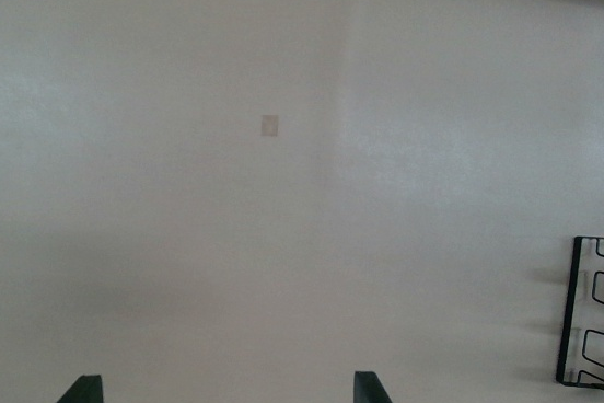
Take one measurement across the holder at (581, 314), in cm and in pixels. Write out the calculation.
True size ~ 22.9 cm
Edges: (579, 237), (579, 387)
Size in pixels = 387 - 237 = 150 px
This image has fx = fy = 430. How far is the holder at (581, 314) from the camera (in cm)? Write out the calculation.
Depth = focal length * true size / size in pixels = 430 * 22.9 / 150 = 65.6 cm
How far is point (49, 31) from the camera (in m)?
0.597
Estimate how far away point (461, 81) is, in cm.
60.6
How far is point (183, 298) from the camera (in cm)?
62.7
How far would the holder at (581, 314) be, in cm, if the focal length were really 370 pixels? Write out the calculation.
Depth = focal length * true size / size in pixels = 370 * 22.9 / 150 = 56.5 cm
